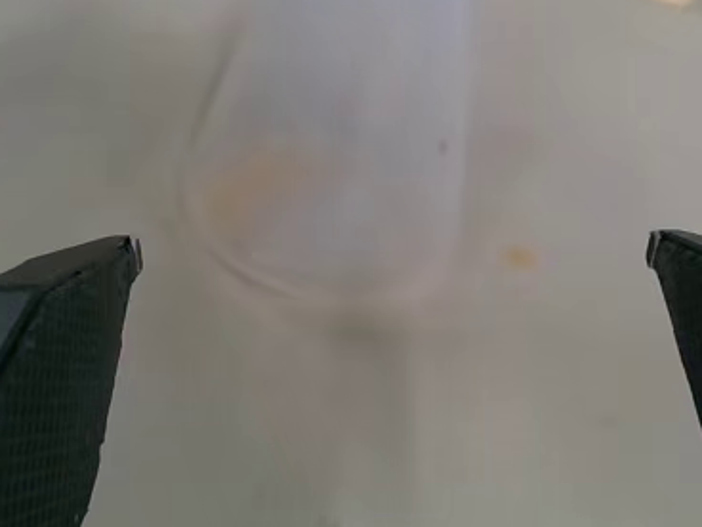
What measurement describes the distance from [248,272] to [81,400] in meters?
0.143

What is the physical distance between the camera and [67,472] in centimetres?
7.8

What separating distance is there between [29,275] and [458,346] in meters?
0.152

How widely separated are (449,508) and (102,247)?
11.1cm

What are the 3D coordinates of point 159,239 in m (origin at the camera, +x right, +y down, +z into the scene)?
(-0.058, -0.007, 0.229)

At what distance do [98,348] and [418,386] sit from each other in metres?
0.126

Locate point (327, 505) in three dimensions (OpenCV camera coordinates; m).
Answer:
(-0.005, 0.053, 0.171)

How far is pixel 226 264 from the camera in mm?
226

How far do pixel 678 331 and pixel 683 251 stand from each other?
11 millimetres

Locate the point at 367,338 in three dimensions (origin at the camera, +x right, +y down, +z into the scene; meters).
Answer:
(0.005, 0.021, 0.213)

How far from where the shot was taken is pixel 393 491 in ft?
0.581

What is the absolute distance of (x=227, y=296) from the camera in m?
0.216

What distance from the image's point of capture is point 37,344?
0.234ft

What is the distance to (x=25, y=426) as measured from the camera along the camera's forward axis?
0.069 m

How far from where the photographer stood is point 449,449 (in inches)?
7.41

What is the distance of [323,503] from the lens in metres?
0.172

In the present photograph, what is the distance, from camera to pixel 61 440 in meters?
0.077
